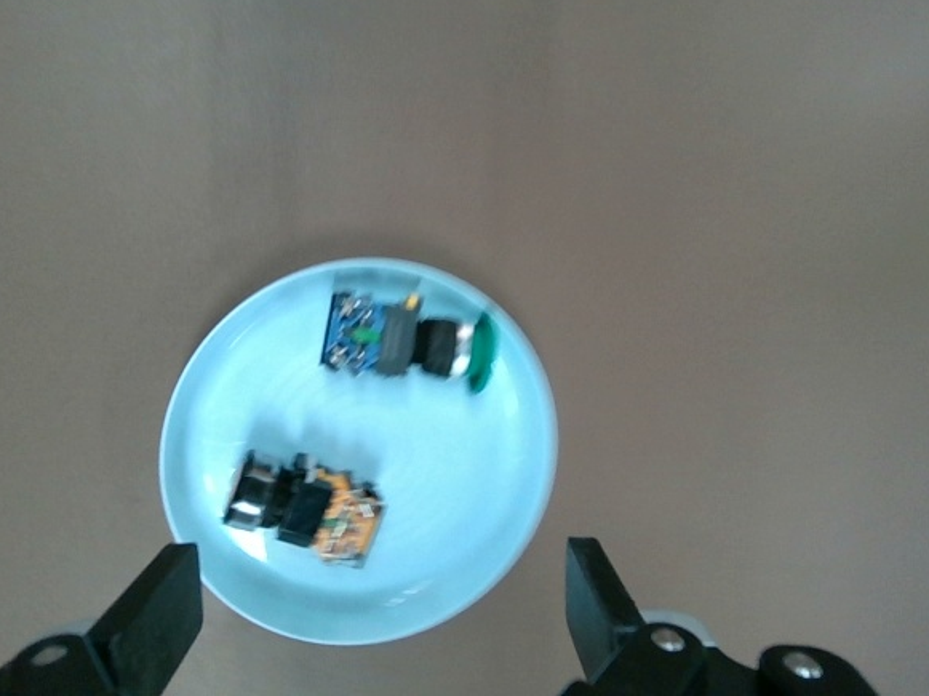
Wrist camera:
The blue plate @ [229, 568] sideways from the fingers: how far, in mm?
left: 83 mm

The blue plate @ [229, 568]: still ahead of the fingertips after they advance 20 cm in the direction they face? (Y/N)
N

